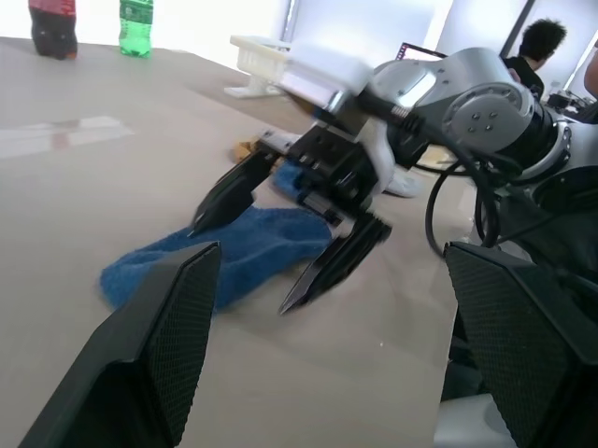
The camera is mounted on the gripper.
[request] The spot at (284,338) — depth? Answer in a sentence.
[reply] The estimated depth of the spot at (284,338) from the camera is 8.0 inches.
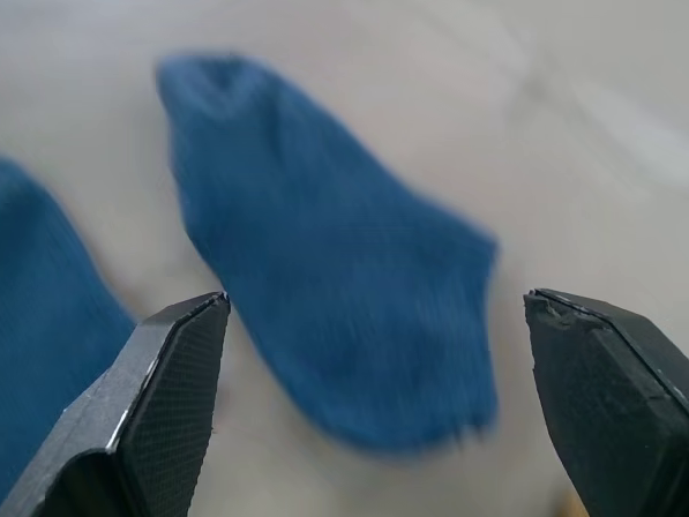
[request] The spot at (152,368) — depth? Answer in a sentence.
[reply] The estimated depth of the spot at (152,368) from the camera is 2.6 inches.
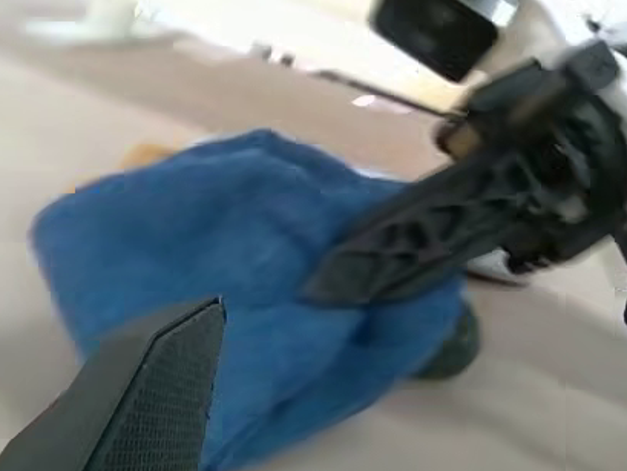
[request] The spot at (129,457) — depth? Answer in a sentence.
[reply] The estimated depth of the spot at (129,457) from the camera is 2.6 inches.
